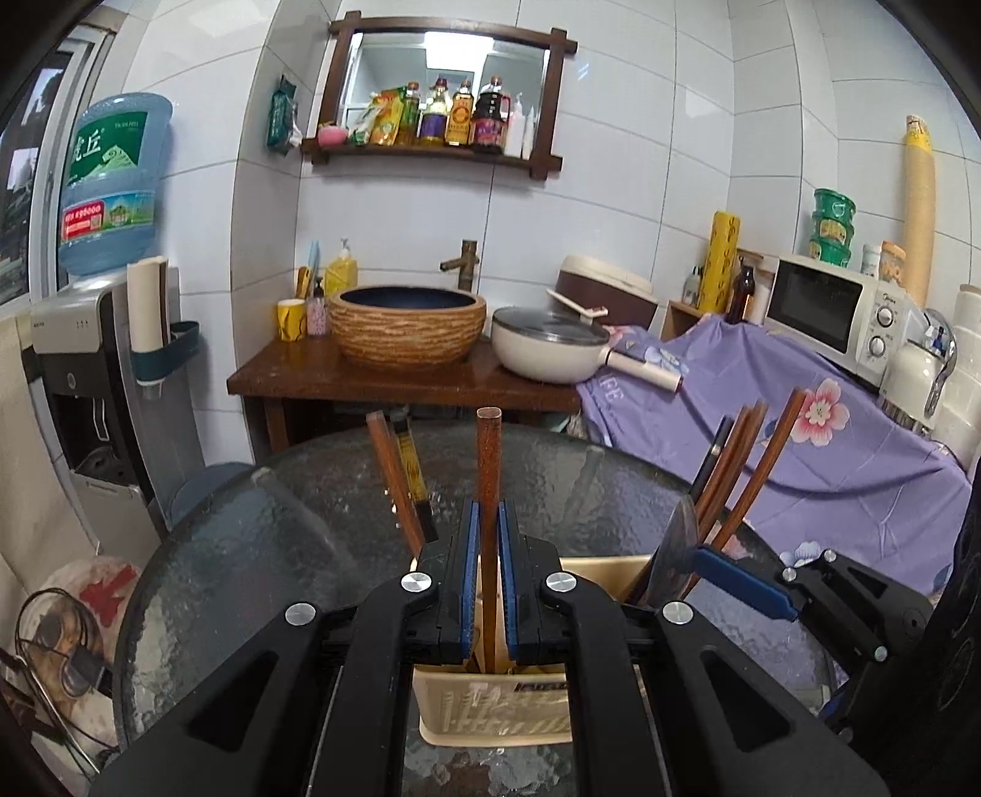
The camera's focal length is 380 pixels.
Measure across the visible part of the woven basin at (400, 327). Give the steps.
Real size: about 33.5 cm
Opposite edges: (331, 323), (480, 332)
Apparent size = sqrt((480 - 331)^2 + (332 - 323)^2) = 149 px
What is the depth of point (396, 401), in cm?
76.3
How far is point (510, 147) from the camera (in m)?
0.88
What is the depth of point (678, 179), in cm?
102.3
